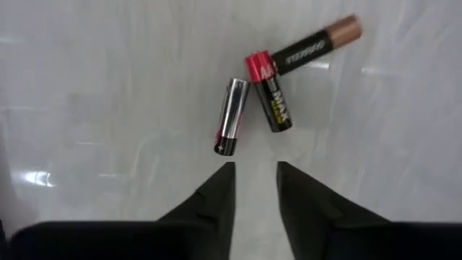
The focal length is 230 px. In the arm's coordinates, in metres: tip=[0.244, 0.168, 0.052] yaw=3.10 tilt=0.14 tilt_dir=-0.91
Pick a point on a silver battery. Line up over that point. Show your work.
Silver battery: at (231, 115)
Where the gripper would land: (254, 145)
Offset right in the image ≈ -0.014 m
Offset up in the image ≈ 0.022 m
Image right, in the arm's axes = (cos(yaw), sin(yaw)) = (cos(3.10), sin(3.10)) = (-0.999, 0.042)
Image up, in the arm's axes = (-sin(yaw), cos(yaw)) = (-0.042, -0.999)
Move = offset right * image right + offset up * image up = -0.014 * (-0.999, 0.042) + 0.022 * (-0.042, -0.999) = (0.013, -0.023) m
Target = tip + move = (0.244, 0.168) + (0.013, -0.023) = (0.257, 0.145) m
Length of the move = sqrt(0.013^2 + (-0.023)^2) = 0.026 m
Lined up before the move (within 0.02 m)? 0.026 >= 0.02, so no
